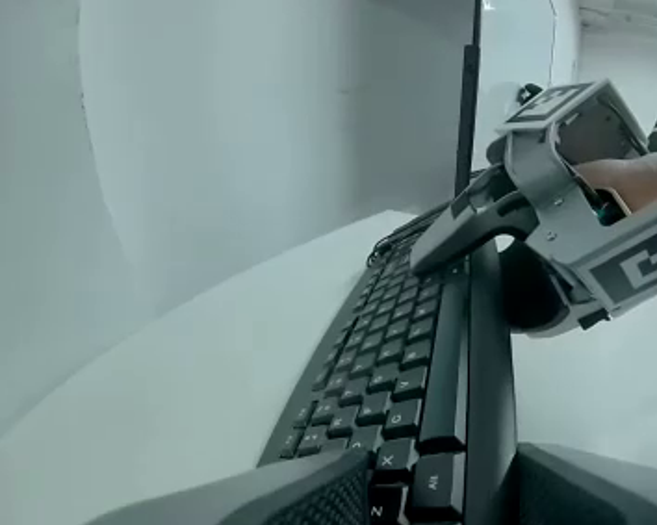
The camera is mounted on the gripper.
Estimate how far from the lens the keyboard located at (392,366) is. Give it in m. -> 0.120 meters
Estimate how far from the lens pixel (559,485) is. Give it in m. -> 0.039 meters
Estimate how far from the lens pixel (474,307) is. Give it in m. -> 0.115 meters
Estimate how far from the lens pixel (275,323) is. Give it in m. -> 0.310 meters
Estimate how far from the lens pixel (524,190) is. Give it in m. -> 0.125 meters
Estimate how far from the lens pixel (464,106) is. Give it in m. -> 0.585 meters
